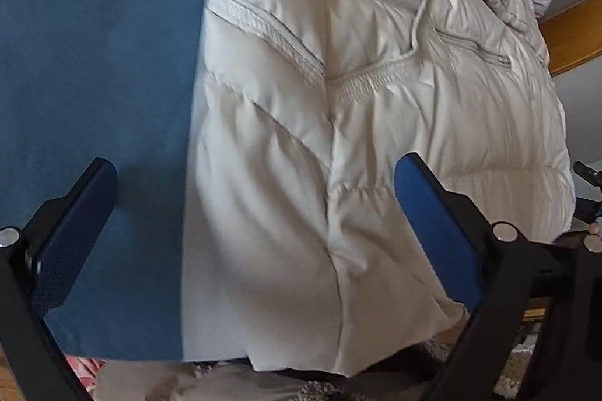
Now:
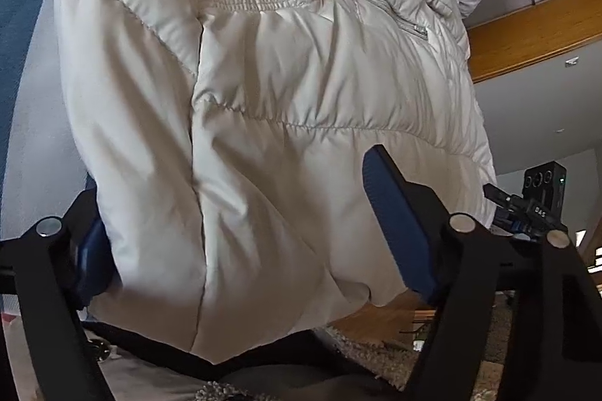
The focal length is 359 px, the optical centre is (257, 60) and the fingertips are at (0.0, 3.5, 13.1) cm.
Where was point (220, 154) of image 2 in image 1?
[348, 229]
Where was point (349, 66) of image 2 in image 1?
[448, 124]
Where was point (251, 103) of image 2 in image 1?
[372, 178]
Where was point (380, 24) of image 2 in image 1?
[471, 71]
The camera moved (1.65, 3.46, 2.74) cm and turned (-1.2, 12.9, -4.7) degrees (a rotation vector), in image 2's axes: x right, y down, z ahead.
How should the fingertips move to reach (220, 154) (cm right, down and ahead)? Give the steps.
Same point in image 1: (348, 229)
Lens distortion: too large to triangulate
Estimated depth ≈ 10.1 cm
Right of the camera = (x - centre x) × depth / focal length = (220 - 257) × 10.1 / 359 = -1.0 cm
Down from the camera = (y - centre y) × depth / focal length = (154 - 60) × 10.1 / 359 = 2.6 cm
Offset = (right, down, depth) - fingertips = (-1.0, 2.6, 10.1) - (0.0, 3.5, 13.1) = (-1.0, -0.9, -3.0) cm
Would closing now pinch that exact spot? maybe
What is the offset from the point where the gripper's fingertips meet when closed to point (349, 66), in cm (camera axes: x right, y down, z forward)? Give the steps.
Same point in image 1: (448, 124)
Lens distortion: too large to triangulate
Estimated depth ≈ 16.8 cm
Right of the camera = (x - centre x) × depth / focal length = (349 - 257) × 16.8 / 359 = 4.3 cm
Down from the camera = (y - centre y) × depth / focal length = (66 - 60) × 16.8 / 359 = 0.3 cm
Offset = (right, down, depth) - fingertips = (4.3, 0.3, 16.8) - (0.0, 3.5, 13.1) = (4.3, -3.2, 3.7) cm
Would closing now pinch that exact spot? no
